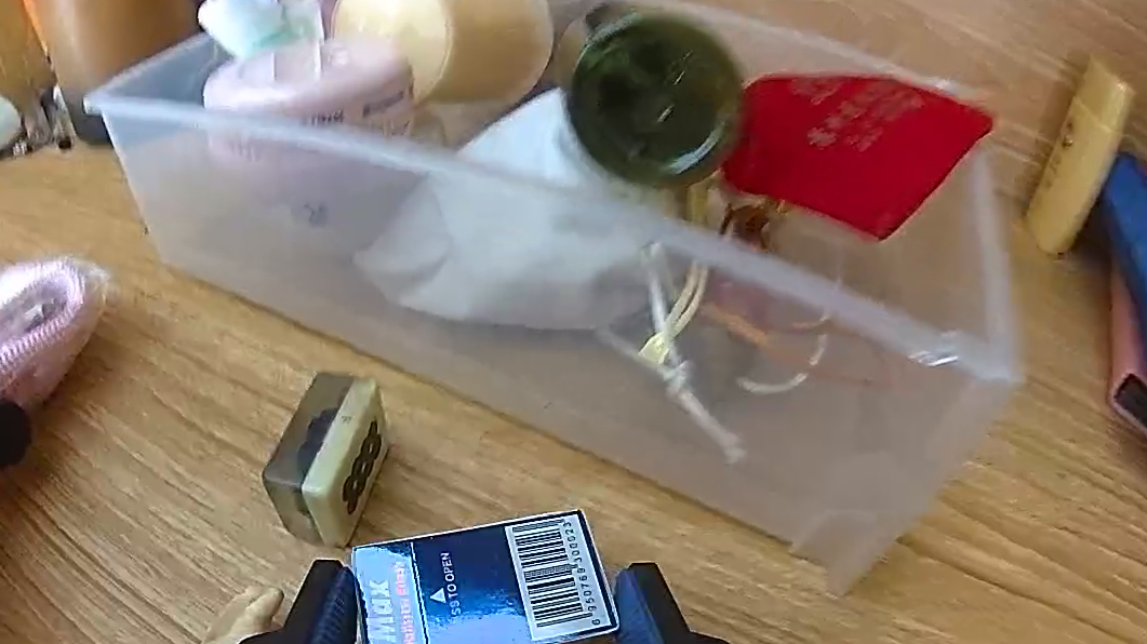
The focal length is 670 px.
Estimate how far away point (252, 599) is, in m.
0.134
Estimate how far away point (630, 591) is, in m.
0.108
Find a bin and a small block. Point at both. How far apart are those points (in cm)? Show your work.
Bin: at (903, 443), depth ≈ 10.5 cm
Small block: at (330, 472), depth ≈ 13.9 cm
Gap across the image ≈ 10.9 cm
Depth gap = 13.9 - 10.5 = 3.4 cm
Distance = √(gap across the image² + depth gap²) = √(10.9² + 3.4²) = 11.4 cm
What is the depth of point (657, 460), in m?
0.155
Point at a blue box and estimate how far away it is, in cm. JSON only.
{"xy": [484, 595], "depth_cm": 12.0}
